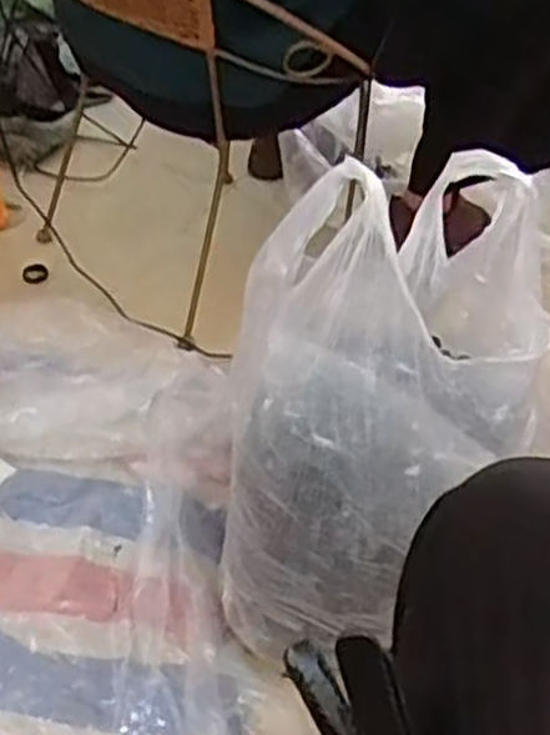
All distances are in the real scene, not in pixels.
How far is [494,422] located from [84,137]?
1.015 metres

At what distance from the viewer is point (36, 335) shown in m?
1.070

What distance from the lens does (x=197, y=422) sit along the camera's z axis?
101.0 centimetres

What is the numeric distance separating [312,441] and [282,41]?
1.566ft

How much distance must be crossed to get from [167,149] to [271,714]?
39.82 inches

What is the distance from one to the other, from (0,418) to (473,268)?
1.806 feet

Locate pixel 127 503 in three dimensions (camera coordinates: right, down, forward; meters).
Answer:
(-0.161, 0.149, 0.998)

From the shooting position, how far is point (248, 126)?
1.119m

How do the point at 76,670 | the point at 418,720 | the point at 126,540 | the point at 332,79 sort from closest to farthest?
the point at 418,720, the point at 76,670, the point at 126,540, the point at 332,79

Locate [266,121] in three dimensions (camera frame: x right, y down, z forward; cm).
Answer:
(-1.1, -28.9, 111.1)

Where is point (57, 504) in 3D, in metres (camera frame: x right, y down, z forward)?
(-0.236, 0.149, 0.990)

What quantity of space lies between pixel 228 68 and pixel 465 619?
780 mm

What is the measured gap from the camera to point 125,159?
1.549 meters

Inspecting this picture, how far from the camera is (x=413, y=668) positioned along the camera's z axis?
0.417m

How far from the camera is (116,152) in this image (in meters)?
1.544

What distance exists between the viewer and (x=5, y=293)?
52.58 inches

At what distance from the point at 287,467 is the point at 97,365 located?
0.397m

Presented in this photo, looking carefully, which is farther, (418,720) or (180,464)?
(180,464)

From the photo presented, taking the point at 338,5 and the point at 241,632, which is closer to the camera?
the point at 241,632

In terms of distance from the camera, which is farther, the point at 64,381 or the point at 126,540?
the point at 64,381

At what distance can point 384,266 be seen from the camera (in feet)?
2.295

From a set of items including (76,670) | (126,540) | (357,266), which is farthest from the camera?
(126,540)

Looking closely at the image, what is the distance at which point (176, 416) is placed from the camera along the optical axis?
39.24 inches
